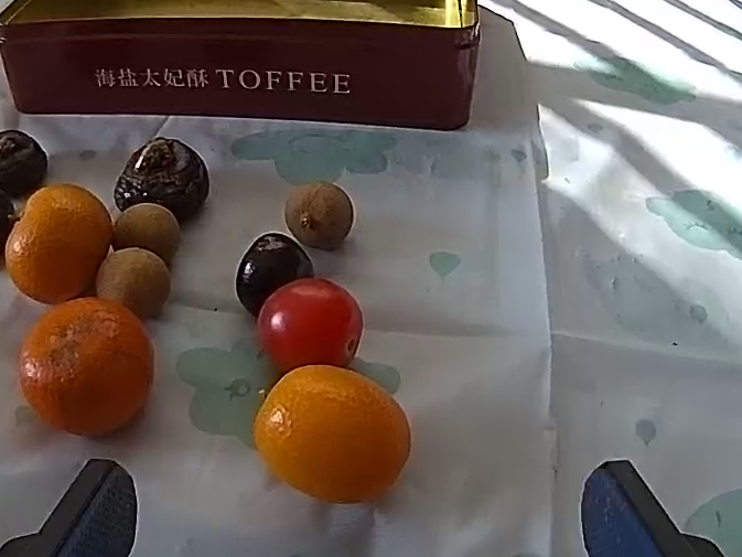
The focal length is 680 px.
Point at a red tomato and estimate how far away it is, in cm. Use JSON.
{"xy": [309, 321], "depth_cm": 19.6}
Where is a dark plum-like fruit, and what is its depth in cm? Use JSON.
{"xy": [272, 261], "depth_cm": 21.8}
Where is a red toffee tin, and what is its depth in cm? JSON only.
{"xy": [260, 23], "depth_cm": 27.3}
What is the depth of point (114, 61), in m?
0.289
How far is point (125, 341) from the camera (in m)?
0.186
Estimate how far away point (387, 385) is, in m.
0.210
